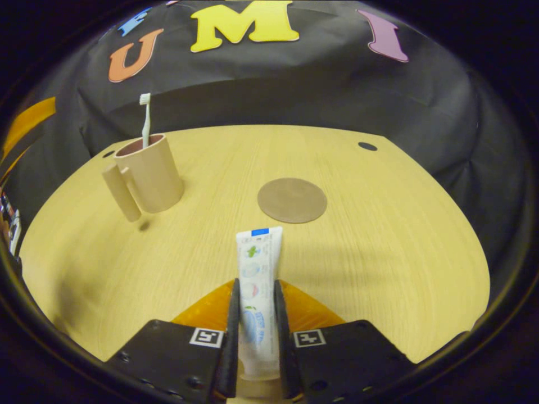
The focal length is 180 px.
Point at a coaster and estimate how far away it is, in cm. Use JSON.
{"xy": [292, 200], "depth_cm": 23.4}
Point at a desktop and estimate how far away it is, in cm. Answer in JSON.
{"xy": [383, 241], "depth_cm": 17.3}
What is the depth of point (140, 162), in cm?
16.8
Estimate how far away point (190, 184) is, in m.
0.273
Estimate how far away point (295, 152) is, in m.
0.350
